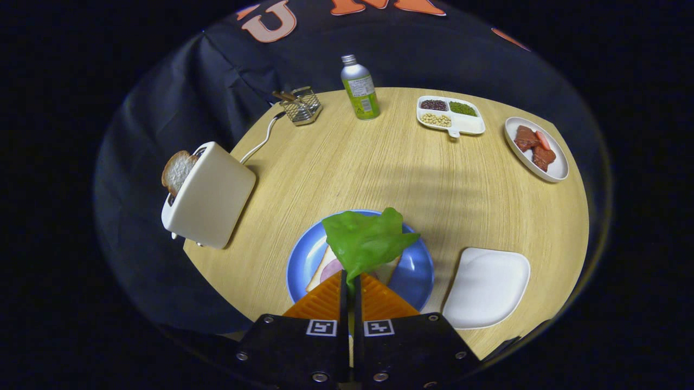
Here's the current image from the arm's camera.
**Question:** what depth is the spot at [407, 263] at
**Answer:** 21.7 cm

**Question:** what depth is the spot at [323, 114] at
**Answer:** 46.3 cm

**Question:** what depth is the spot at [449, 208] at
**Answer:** 24.3 cm

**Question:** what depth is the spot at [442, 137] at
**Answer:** 30.5 cm

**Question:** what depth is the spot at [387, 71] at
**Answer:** 45.5 cm

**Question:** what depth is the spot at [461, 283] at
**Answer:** 18.1 cm

